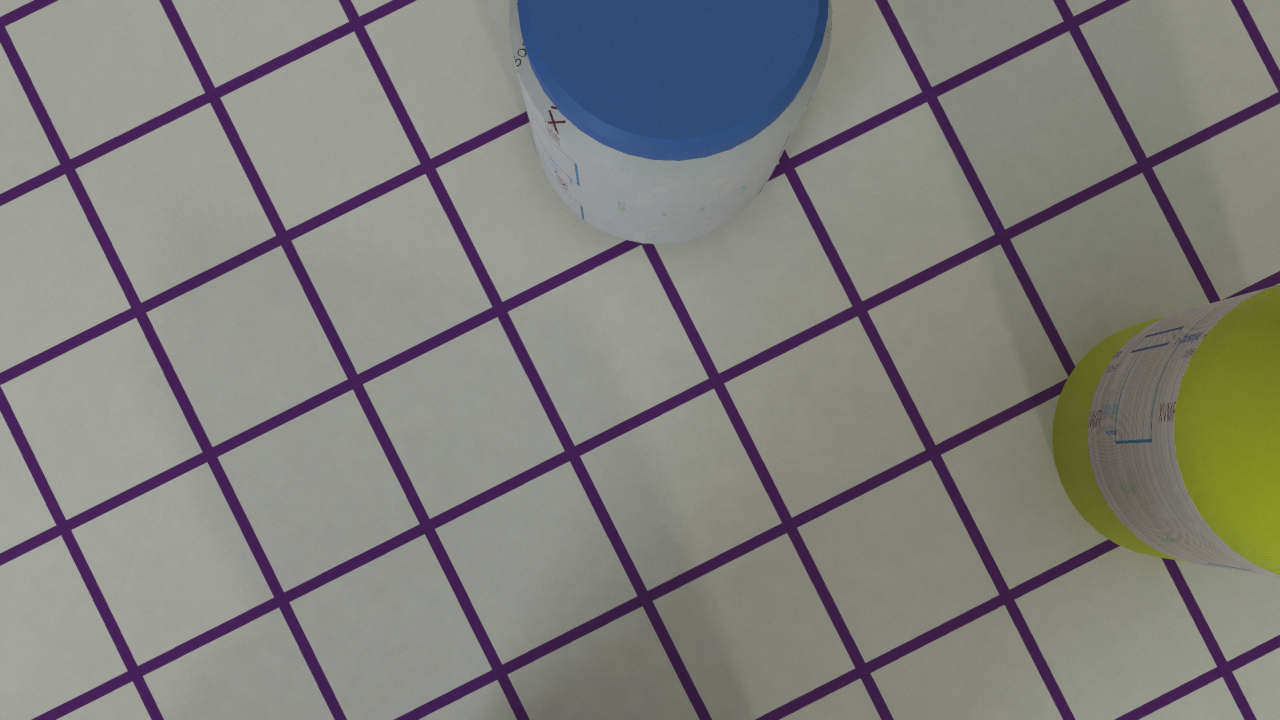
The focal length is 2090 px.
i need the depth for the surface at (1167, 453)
Roughly 417 mm from the viewpoint.

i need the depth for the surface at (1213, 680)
Roughly 523 mm from the viewpoint.

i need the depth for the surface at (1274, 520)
Roughly 378 mm from the viewpoint.

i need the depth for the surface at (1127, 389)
Roughly 454 mm from the viewpoint.

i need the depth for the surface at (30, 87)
Roughly 527 mm from the viewpoint.

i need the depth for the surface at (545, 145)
Roughly 449 mm from the viewpoint.

